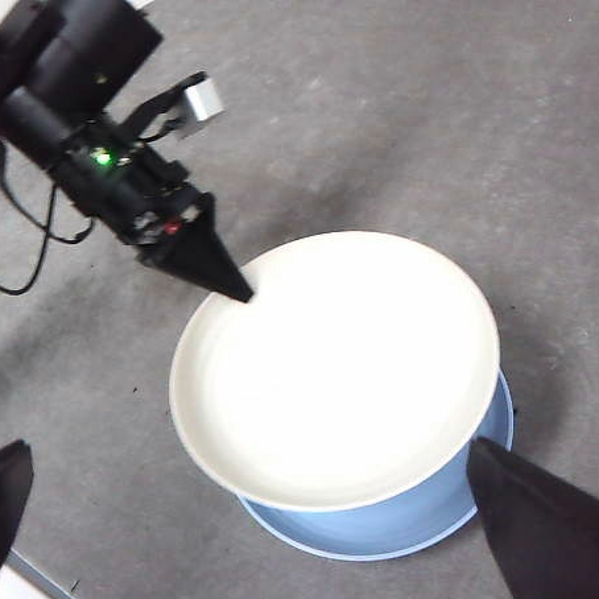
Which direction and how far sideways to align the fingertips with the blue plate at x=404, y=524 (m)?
right 0.097 m

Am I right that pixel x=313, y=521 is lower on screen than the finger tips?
yes

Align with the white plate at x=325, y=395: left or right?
right

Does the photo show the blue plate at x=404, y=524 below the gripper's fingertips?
yes

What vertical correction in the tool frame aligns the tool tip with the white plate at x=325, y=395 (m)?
down 0.110 m

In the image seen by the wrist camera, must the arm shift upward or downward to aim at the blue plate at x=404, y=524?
down

